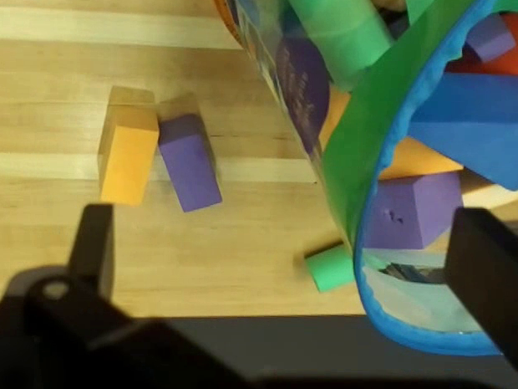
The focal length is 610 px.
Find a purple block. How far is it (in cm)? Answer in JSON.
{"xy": [183, 139], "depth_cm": 51.6}
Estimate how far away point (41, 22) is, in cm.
48.9
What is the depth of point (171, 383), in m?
0.083
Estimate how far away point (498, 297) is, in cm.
13.7
